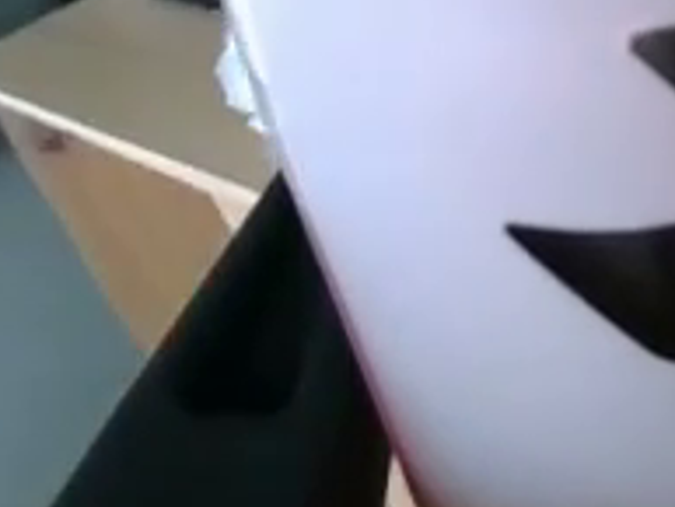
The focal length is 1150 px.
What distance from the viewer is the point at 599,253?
2.46 inches

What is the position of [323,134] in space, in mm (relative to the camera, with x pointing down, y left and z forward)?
(-7, 1, 69)

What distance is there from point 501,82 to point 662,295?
0.050ft

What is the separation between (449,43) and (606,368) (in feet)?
0.07

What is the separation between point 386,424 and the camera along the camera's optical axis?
0.303 feet

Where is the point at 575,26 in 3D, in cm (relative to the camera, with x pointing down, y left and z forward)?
(-1.1, -1.1, 5.5)

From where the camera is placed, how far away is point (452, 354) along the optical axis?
0.07m

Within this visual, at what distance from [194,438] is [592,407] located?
0.095 feet

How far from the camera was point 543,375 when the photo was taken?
0.232 feet

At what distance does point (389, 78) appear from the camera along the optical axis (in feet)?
0.20

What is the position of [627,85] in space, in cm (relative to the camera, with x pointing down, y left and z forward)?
(-0.8, -1.4, 5.6)

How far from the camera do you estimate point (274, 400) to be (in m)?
0.09

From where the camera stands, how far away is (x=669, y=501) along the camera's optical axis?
7.3 cm

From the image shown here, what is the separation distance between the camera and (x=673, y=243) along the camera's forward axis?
2.37 inches

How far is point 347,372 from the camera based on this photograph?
0.297 ft
